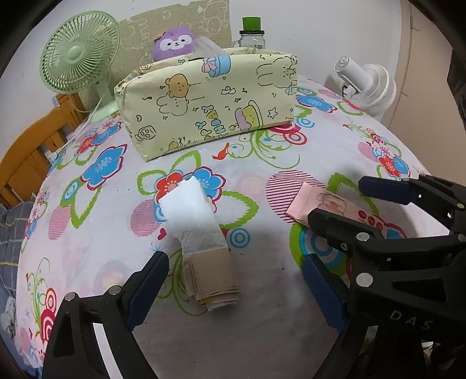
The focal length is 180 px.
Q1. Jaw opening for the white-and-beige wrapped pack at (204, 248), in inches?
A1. Around 1.2 inches

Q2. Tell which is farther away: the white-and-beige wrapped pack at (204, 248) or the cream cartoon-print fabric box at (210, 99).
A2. The cream cartoon-print fabric box

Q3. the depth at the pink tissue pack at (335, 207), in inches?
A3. Around 5.0 inches

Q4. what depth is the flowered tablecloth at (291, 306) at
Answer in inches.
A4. Around 3.8 inches

